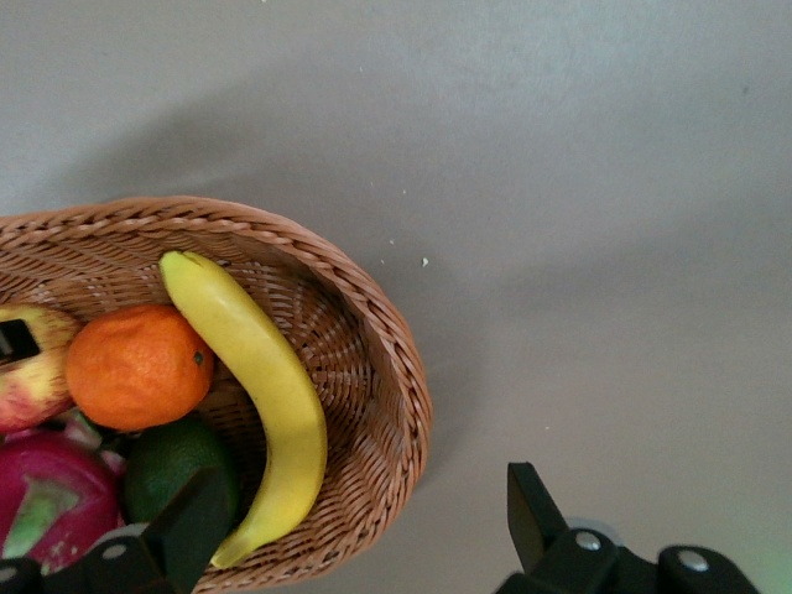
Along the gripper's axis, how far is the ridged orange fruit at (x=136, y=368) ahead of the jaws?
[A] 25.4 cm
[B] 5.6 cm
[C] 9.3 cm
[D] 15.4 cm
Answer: [C]
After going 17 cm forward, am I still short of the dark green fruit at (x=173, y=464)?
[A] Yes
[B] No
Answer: [B]
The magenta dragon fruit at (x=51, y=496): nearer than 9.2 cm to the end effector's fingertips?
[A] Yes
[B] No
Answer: [B]
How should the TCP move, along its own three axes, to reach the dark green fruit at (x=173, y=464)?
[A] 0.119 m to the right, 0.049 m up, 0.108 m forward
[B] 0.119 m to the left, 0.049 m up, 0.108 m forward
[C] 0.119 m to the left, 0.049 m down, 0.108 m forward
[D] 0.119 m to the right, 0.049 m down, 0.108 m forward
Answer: [C]
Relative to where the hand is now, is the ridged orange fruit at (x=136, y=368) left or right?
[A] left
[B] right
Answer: [A]
